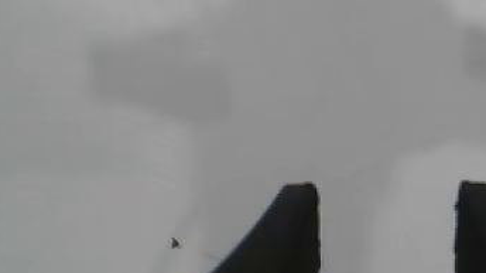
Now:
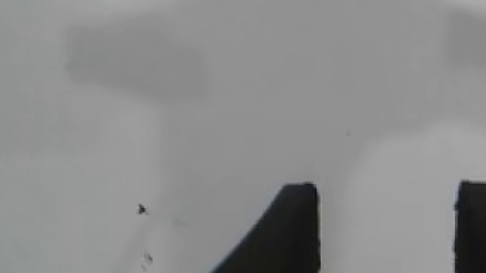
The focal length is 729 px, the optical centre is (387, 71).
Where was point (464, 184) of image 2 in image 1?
on the gripper
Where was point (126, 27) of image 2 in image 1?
[150, 48]
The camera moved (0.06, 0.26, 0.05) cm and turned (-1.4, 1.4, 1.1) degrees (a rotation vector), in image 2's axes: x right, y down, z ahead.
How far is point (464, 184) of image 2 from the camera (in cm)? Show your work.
In image 1: it moves with the camera, so can't triangulate
Depth ~ 26.7 cm
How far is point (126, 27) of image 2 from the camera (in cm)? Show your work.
In image 1: (150, 48)
Lens distortion: small
Without the rotation = (150, 48) rotated by (1.4, -1.4, -1.1) degrees = (129, 35)
Disparity in y = 35 - 27 = 8 px, too small to triangulate
Depth ~ 25.8 cm
